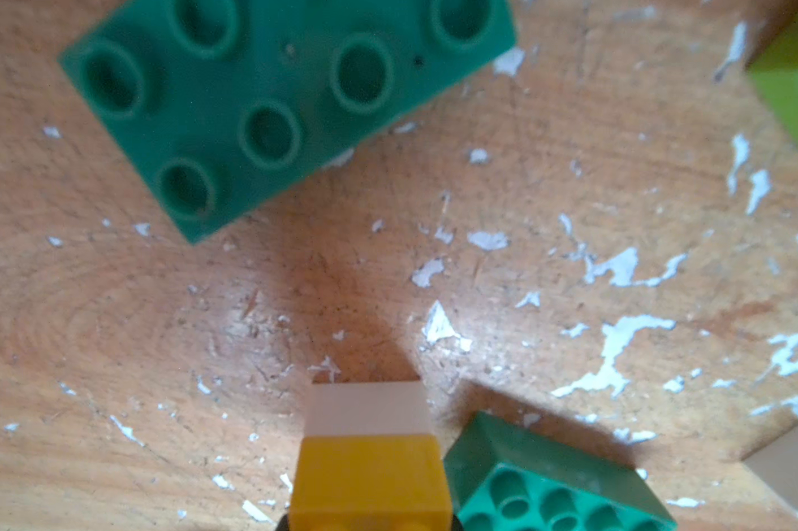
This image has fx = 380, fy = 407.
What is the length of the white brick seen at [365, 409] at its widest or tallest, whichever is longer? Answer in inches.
1.2

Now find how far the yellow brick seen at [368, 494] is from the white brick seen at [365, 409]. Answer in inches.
0.9

